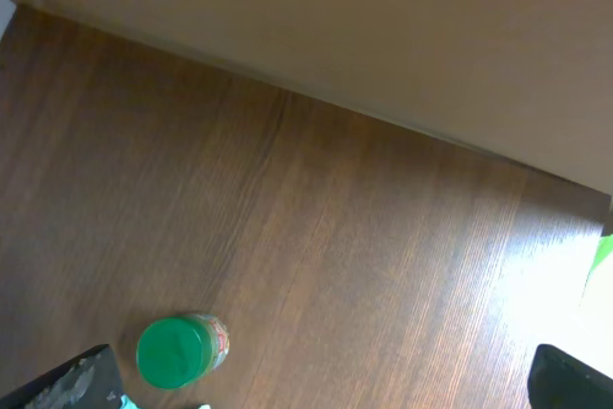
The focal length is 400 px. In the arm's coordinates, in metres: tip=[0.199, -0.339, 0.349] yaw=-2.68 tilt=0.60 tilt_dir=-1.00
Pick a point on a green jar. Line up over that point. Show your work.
Green jar: pixel (185, 342)
Spot straight below the gripper: (352, 305)
Gap right in the picture ≈ -0.155 m
Gap up in the picture ≈ -0.031 m
Picture right, in the arm's axes = (cos(yaw), sin(yaw)) = (cos(-2.68), sin(-2.68)) = (-0.895, -0.445)
Picture up, in the arm's axes = (-sin(yaw), cos(yaw)) = (0.445, -0.895)
Move = gap right * picture right + gap up * picture up = -0.155 * (-0.895, -0.445) + (-0.031) * (0.445, -0.895) = (0.125, 0.097) m
New position = tip + move = (0.199, -0.339) + (0.125, 0.097) = (0.324, -0.242) m
Length of the move = sqrt(0.125^2 + 0.097^2) = 0.158 m
Lined up before moving (within 0.02 m)? 0.158 >= 0.02, so no
